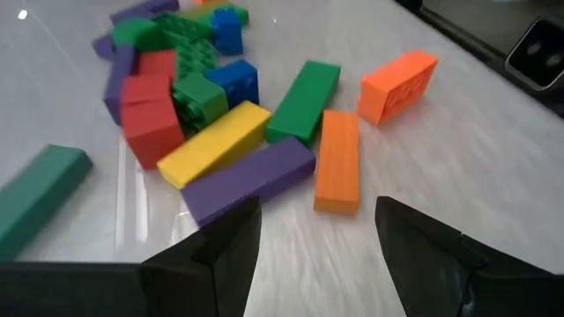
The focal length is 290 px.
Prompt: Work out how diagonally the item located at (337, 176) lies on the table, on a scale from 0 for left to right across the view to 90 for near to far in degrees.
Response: 81°

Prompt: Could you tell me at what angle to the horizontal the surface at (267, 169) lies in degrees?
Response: 1°

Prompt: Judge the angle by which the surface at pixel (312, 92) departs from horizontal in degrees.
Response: 2°

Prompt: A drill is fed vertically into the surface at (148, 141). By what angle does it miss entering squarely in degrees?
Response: 86°

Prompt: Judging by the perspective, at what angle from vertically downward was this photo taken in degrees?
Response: 41°

